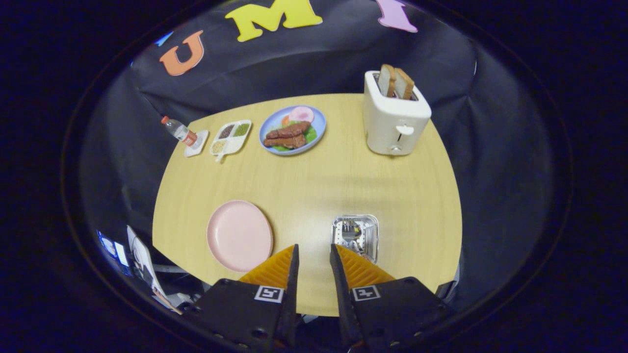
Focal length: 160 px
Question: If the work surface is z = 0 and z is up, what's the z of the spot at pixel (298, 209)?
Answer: Approx. 0.000 metres.

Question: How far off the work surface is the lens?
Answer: Approx. 0.359 metres.

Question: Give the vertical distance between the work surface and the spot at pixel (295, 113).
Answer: Approx. 0.020 metres.

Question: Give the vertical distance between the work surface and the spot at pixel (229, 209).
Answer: Approx. 0.016 metres.

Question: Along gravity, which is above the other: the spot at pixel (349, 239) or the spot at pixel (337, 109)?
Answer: The spot at pixel (349, 239).

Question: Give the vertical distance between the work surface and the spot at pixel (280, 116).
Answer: Approx. 0.019 metres.

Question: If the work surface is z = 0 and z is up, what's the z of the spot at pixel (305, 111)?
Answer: Approx. 0.023 metres.

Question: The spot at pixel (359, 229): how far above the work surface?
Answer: Approx. 0.028 metres.

